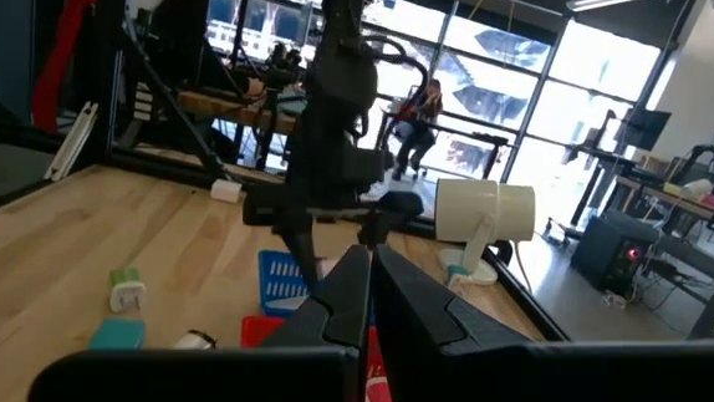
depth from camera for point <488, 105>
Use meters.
Roughly 4.331 meters from the viewpoint.
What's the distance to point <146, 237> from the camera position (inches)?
It's roughly 20.2 inches from the lens.
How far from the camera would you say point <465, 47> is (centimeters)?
That's 422.2 centimeters.
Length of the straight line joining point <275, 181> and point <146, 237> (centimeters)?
They're about 34.8 centimeters apart.
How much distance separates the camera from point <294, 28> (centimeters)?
About 357.8 centimeters.
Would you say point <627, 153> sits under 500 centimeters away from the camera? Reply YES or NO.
YES
